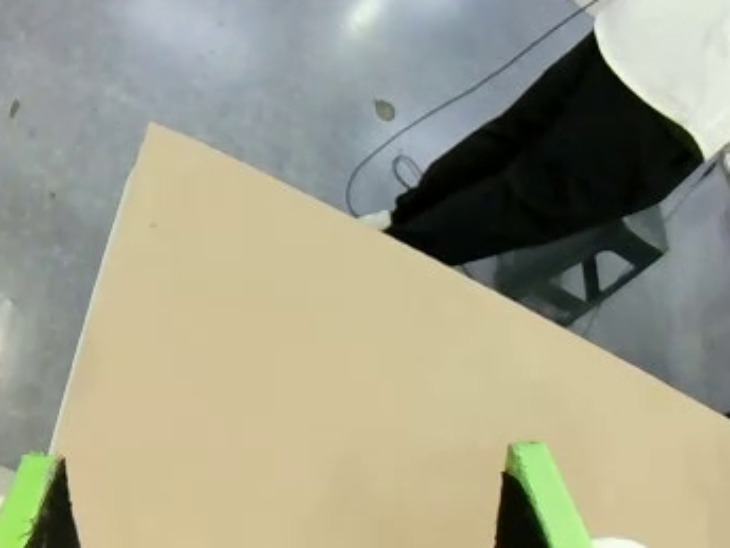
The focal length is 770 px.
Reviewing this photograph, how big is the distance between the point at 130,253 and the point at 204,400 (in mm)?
105

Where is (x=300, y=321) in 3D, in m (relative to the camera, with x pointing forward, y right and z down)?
(0.533, -0.045, 0.033)

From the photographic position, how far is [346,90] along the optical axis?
2.072 m

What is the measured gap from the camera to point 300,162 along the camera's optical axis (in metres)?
1.830

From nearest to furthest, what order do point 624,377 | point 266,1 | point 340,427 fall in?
point 340,427 < point 624,377 < point 266,1

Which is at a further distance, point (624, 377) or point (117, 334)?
point (624, 377)

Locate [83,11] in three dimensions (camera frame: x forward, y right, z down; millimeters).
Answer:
(1609, -634, -603)

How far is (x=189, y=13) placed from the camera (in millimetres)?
1819

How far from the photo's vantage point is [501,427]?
0.615 meters

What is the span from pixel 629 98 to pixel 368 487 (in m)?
0.735

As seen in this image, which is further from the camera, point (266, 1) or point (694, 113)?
point (266, 1)

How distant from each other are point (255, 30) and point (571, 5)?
204.6 centimetres

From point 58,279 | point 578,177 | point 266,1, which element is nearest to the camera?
point 578,177

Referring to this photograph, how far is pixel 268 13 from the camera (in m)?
2.013

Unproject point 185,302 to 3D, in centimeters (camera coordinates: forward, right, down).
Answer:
(48.3, -11.4, 1.9)

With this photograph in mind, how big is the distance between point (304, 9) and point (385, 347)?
1761mm

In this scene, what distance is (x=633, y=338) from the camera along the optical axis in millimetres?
2515

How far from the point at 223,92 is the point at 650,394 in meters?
1.308

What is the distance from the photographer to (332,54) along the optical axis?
2110 mm

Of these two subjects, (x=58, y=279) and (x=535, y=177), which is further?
(x=58, y=279)

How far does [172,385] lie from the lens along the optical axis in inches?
17.79

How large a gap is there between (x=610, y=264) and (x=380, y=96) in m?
0.887

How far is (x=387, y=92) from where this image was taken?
2191mm
